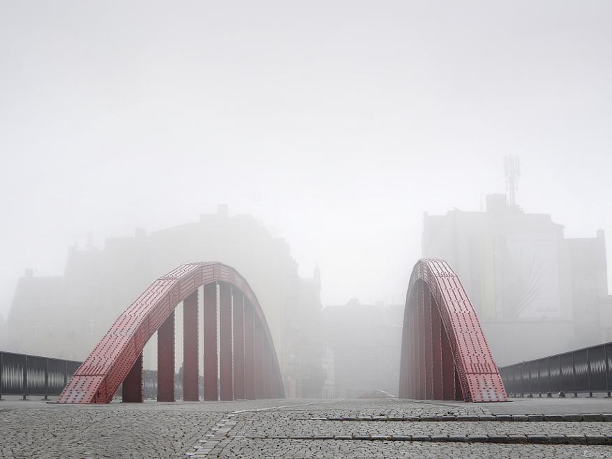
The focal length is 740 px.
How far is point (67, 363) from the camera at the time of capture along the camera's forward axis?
20.3m

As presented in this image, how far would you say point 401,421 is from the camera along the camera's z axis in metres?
6.29

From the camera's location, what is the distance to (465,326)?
13.9 meters

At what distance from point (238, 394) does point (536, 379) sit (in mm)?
9797

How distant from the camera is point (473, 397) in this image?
38.5 feet

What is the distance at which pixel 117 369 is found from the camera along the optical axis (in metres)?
13.0

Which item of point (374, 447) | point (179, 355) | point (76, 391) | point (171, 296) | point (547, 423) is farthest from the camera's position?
point (179, 355)

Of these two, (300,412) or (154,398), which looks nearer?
(300,412)

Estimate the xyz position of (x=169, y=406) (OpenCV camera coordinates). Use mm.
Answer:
(-1745, 2260, 9389)

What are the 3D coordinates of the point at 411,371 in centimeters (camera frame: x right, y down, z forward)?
(398, 534, 2784)

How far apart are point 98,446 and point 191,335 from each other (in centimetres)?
1308

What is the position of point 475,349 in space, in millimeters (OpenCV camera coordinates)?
(3012, 2137, 13140)

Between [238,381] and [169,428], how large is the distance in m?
19.8

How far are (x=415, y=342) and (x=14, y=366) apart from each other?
12.3 m

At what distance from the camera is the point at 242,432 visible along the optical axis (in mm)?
5788

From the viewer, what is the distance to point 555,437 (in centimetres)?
540

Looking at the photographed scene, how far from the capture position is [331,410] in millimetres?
7561

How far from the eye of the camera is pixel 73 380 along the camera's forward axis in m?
12.4

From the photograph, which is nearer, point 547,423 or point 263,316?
point 547,423

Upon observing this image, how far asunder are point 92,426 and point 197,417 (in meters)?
1.01

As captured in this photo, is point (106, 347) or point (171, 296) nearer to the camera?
point (106, 347)

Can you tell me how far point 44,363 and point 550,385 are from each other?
13.4 meters

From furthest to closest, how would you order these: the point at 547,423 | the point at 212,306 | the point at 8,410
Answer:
the point at 212,306
the point at 8,410
the point at 547,423
